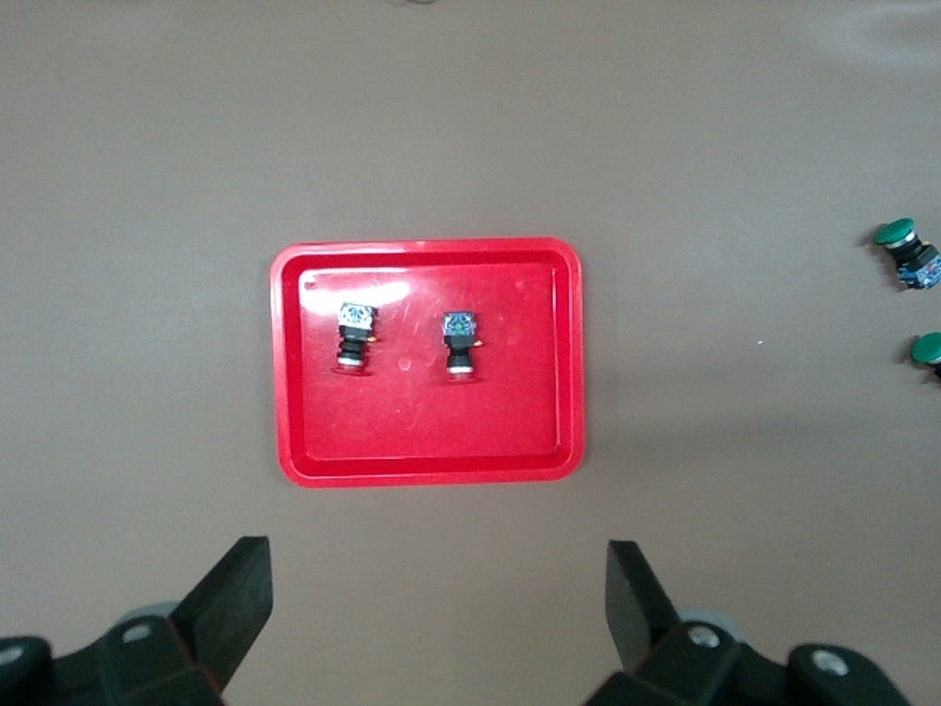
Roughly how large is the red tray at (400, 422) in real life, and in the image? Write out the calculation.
Real span ≈ 33.2 cm
Opposite edges: (274, 366), (581, 358)
Span in the image = sqrt((581 - 274)^2 + (366 - 358)^2) = 307 px
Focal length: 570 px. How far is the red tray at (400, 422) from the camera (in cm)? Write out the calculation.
Distance from the camera = focal length * real span / span in the image = 570 * 33.2 / 307 = 61.6 cm
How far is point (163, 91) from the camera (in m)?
0.616
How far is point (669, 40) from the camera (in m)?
0.633
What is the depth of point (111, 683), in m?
0.091
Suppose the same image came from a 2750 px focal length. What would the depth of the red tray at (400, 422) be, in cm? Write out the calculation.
Distance from the camera = focal length * real span / span in the image = 2750 * 33.2 / 307 = 297.4 cm
